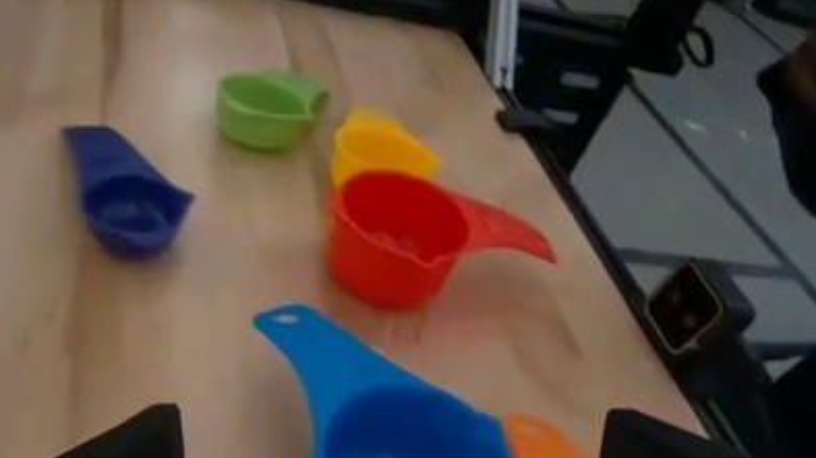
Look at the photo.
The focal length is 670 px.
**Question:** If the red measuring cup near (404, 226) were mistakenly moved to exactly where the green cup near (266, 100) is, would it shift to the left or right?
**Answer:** left

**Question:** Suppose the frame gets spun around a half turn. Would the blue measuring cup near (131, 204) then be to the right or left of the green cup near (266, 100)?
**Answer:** right

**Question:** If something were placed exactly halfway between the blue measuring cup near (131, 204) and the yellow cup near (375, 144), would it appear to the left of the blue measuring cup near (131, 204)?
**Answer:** no

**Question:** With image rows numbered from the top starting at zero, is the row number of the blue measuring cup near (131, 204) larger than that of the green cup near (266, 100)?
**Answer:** yes

